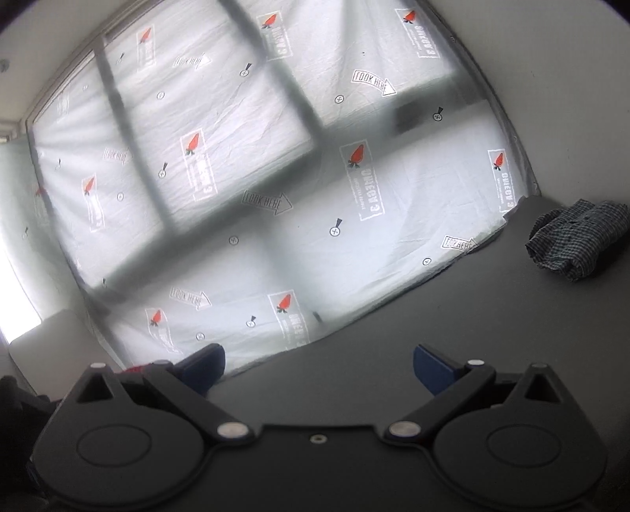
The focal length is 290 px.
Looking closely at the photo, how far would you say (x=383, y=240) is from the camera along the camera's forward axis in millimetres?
835

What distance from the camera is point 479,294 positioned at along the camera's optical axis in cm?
63.9

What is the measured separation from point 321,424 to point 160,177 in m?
0.832

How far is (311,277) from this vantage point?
85.6 centimetres

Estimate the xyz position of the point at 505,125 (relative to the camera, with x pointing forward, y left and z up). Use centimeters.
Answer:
(72.3, -60.2, 48.2)

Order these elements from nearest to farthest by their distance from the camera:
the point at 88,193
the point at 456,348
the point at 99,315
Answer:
the point at 456,348 → the point at 88,193 → the point at 99,315

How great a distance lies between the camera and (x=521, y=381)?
0.068 meters

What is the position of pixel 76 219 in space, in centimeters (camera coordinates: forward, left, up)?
(82.3, 94.4, 20.7)

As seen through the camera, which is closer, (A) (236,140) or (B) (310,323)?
(A) (236,140)

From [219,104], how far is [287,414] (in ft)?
2.857

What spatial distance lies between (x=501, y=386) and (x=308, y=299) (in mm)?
810

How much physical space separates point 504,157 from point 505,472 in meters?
1.031

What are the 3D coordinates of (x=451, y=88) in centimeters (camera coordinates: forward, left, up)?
(71.3, -40.8, 57.9)

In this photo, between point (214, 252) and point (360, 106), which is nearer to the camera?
point (360, 106)

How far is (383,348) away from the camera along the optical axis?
67.6 centimetres

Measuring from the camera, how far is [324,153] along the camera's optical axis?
0.766 meters

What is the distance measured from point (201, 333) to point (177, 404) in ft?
3.086

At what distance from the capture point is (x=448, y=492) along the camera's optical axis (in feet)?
0.121

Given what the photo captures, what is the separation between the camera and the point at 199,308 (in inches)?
34.99

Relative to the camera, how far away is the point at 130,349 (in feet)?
3.084

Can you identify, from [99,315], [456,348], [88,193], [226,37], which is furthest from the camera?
[99,315]

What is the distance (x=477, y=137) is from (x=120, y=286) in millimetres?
1315

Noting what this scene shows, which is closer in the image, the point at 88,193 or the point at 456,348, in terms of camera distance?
the point at 456,348
